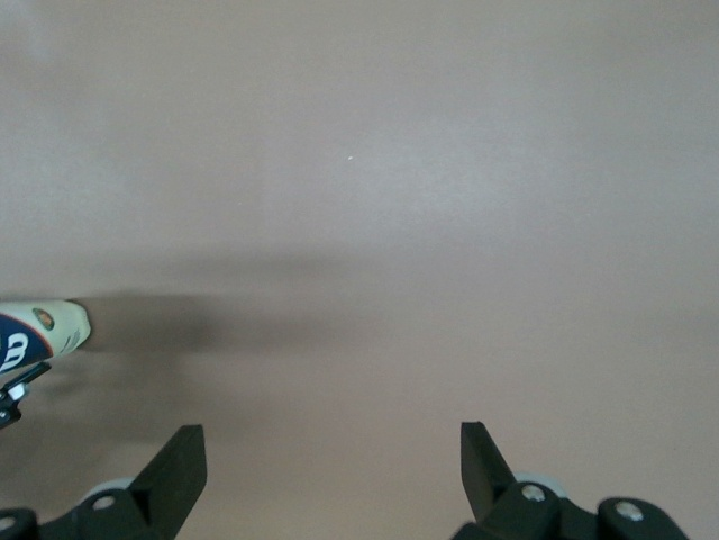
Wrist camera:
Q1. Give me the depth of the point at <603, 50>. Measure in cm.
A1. Roughly 54.8 centimeters

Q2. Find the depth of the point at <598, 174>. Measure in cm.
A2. Roughly 56.9 centimeters

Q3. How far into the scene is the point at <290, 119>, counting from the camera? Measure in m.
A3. Roughly 0.553 meters

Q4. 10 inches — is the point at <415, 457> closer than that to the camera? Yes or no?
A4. No

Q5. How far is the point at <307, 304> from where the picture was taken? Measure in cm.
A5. Roughly 58.4 centimeters

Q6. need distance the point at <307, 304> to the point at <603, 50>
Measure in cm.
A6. Roughly 50.3 centimeters

